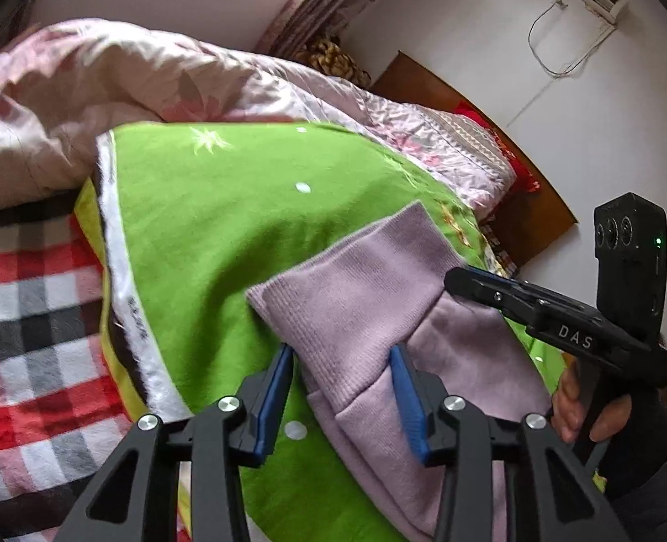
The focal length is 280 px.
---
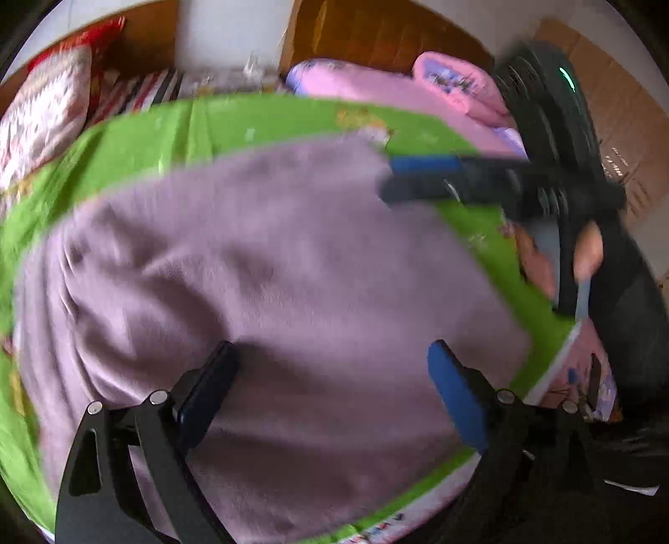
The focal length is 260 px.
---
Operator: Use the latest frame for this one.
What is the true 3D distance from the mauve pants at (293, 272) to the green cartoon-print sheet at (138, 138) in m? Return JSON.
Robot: {"value_m": 0.319}
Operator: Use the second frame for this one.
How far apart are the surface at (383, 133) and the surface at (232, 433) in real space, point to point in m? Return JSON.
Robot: {"value_m": 0.440}
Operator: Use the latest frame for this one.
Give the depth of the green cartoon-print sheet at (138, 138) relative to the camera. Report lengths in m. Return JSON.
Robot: {"value_m": 0.236}
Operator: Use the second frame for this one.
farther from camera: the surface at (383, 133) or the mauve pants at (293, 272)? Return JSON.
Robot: {"value": "surface at (383, 133)"}
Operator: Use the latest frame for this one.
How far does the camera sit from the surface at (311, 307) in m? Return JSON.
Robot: {"value_m": 0.125}
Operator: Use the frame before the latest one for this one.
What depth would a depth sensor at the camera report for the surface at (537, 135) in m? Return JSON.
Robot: {"value_m": 1.118}
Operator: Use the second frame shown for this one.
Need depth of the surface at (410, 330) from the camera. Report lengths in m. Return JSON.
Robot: {"value_m": 0.133}
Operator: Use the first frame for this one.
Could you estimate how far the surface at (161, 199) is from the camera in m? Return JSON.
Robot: {"value_m": 0.149}
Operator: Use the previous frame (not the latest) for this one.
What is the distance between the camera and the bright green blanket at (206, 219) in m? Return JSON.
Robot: {"value_m": 0.150}
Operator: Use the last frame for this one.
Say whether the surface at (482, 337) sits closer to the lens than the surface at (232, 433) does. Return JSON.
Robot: {"value": false}
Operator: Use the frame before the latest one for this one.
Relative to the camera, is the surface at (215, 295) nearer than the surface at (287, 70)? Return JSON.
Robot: {"value": true}
